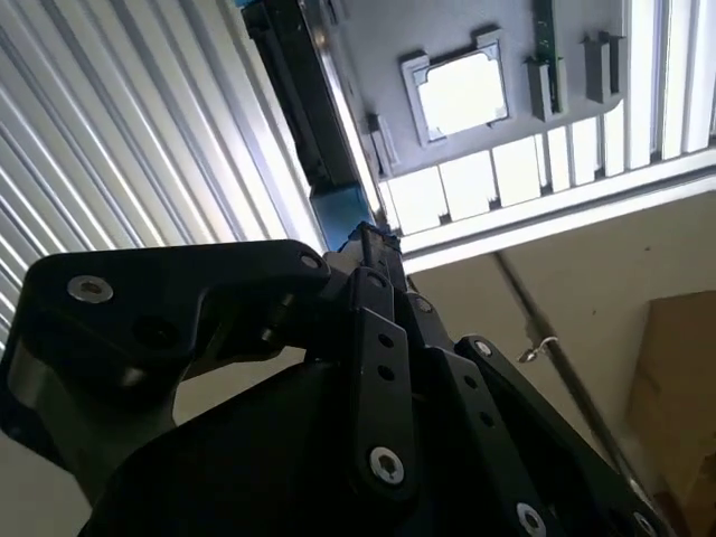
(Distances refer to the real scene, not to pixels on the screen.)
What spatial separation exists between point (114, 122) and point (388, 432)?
319 mm

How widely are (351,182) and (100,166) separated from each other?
24.5cm

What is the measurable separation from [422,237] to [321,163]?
20.3 centimetres

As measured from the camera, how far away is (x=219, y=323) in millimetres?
91

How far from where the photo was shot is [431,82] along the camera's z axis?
27.3cm

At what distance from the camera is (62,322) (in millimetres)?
62

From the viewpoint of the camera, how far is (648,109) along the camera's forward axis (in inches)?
11.96

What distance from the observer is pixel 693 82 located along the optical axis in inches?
11.61

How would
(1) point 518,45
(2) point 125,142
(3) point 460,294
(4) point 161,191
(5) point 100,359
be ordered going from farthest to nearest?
(3) point 460,294 → (4) point 161,191 → (2) point 125,142 → (1) point 518,45 → (5) point 100,359

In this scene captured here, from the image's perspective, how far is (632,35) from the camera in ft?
0.915

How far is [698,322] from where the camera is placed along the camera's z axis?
4.403 feet

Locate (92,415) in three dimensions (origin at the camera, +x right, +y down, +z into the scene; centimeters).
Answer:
(-3.8, 2.0, 6.2)

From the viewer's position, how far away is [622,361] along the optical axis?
1.534m

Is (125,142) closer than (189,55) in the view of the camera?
No

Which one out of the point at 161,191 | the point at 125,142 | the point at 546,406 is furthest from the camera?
the point at 161,191

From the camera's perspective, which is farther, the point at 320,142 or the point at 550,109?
the point at 550,109

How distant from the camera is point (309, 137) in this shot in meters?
0.158

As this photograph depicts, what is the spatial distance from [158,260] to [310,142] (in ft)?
0.302

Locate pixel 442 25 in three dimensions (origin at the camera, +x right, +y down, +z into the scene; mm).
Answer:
(51, -151, 267)

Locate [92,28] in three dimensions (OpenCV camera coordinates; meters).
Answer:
(-0.166, -0.152, 0.272)

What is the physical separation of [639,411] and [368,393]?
6.283 ft

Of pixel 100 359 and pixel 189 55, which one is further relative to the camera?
pixel 189 55

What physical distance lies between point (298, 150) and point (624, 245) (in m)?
1.384
